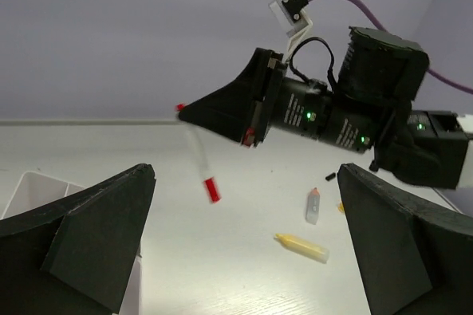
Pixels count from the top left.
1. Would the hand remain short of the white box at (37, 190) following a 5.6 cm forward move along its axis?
yes
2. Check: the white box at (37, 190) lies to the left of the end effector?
yes
